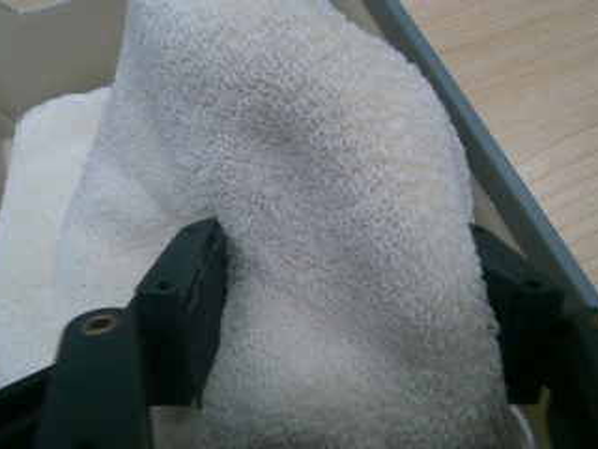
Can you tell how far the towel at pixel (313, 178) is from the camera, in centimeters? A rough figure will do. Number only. 8
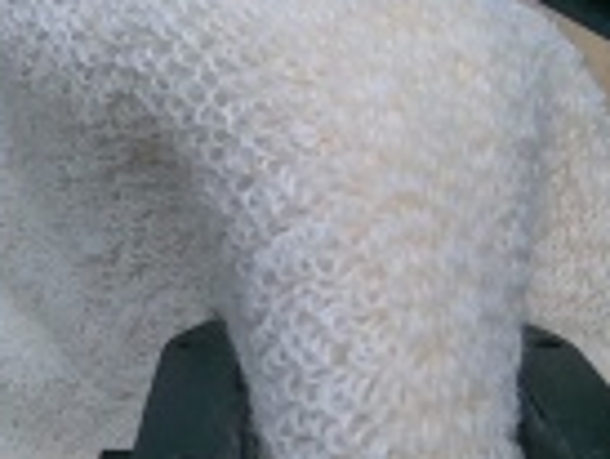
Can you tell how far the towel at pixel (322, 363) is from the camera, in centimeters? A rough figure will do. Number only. 8
